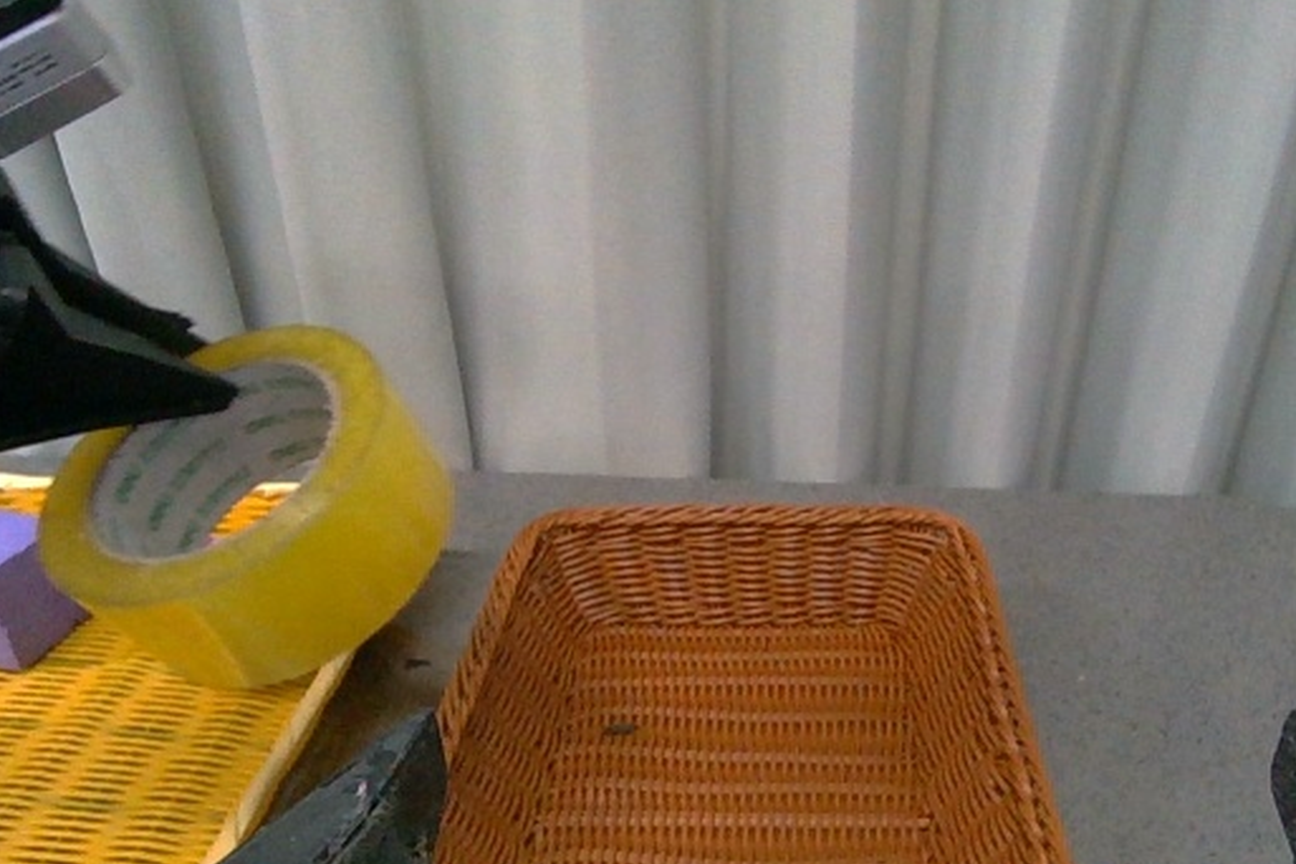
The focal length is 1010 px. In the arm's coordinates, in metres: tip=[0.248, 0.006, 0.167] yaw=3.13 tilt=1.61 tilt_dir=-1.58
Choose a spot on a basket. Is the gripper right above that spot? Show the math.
Basket: at (751, 862)
Where the gripper would land: below the image
Error right in the image ≈ -0.017 m
Error up in the image ≈ 0.220 m
Image right, in the arm's axes = (cos(yaw), sin(yaw)) = (cos(3.13), sin(3.13)) = (-1.000, 0.012)
Image up, in the arm's axes = (-sin(yaw), cos(yaw)) = (-0.012, -1.000)
Move = error right × image right + error up × image up = -0.017 × (-1.000, 0.012) + 0.220 × (-0.012, -1.000) = (0.014, -0.220) m
Target = tip + move = (0.248, 0.006) + (0.014, -0.220) = (0.262, -0.214) m
Length of the move = √(0.014² + (-0.220)²) = 0.220 m
Lined up (within 0.02 m)? 0.220 ≥ 0.02, so no
